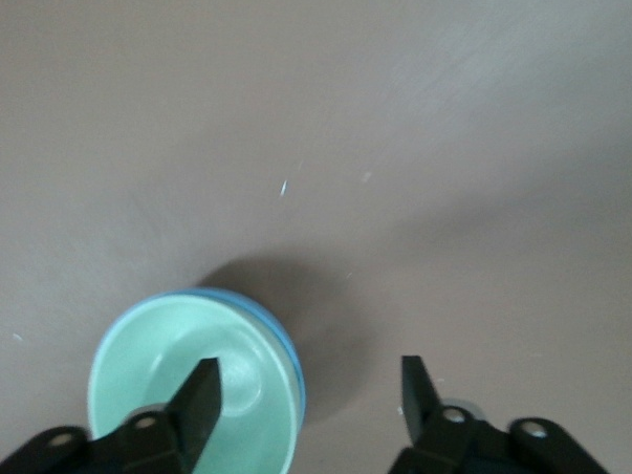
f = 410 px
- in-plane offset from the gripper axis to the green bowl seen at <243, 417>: Left: 0.054 m and down: 0.087 m
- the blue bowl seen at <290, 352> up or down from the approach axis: Down
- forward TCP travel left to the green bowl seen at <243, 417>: 0.107 m
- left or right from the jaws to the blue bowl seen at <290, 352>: Left
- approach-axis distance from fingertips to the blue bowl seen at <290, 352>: 0.084 m
